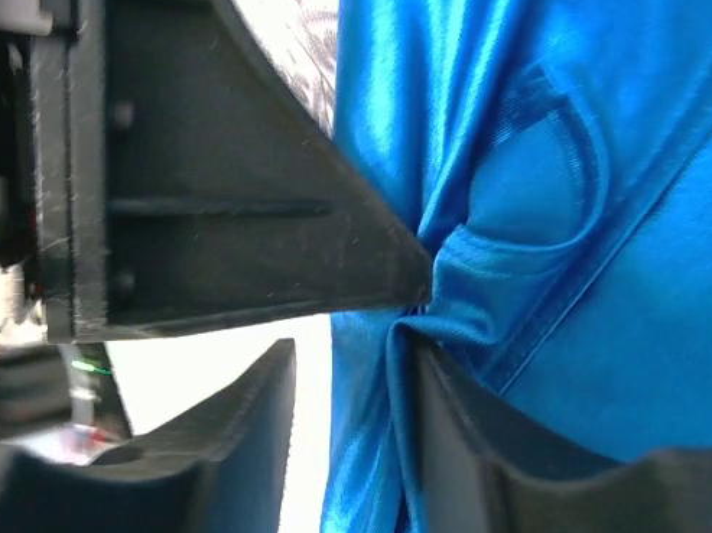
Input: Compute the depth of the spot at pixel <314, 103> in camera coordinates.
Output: About 18.2 cm.
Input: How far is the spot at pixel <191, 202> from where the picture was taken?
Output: About 11.0 cm.
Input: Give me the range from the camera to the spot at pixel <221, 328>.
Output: About 11.5 cm.
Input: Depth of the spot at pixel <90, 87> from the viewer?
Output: About 9.2 cm.
